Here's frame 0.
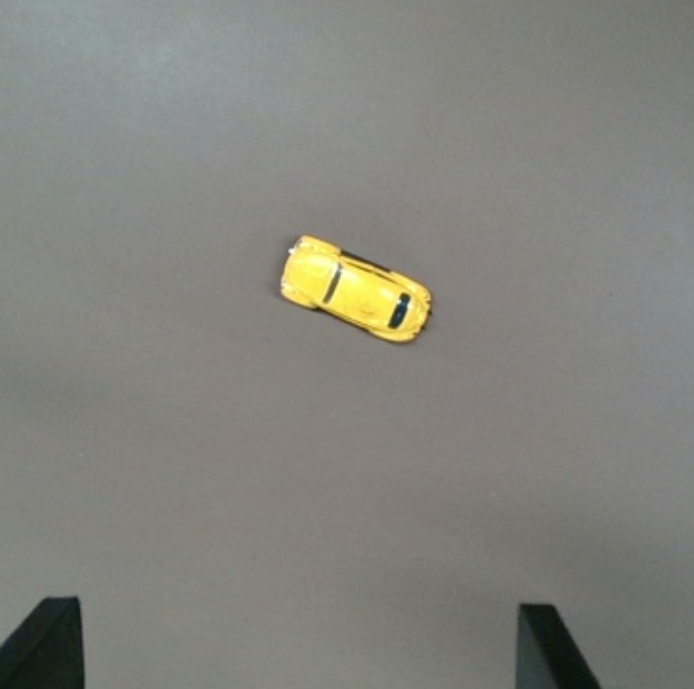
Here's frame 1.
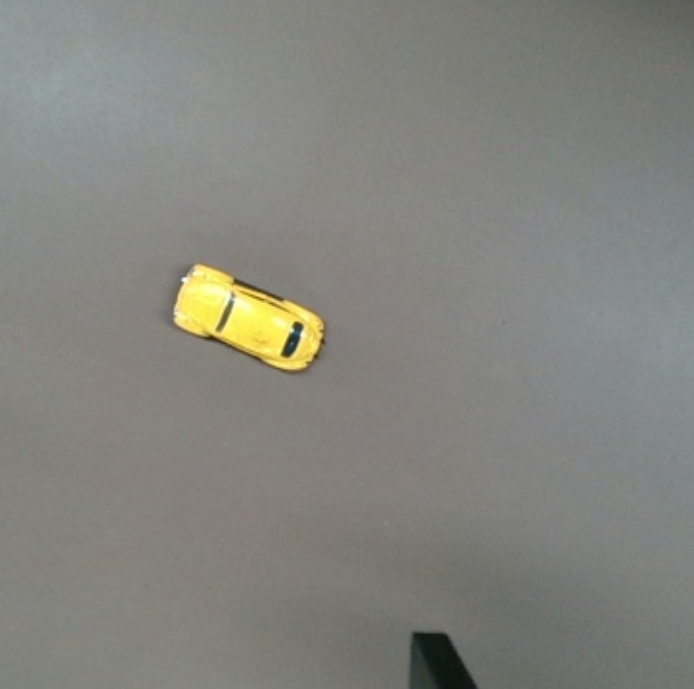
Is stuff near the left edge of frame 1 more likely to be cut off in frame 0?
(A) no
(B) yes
A
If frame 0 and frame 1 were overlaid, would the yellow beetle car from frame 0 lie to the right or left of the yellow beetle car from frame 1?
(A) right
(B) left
A
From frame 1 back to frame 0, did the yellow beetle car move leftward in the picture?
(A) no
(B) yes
A
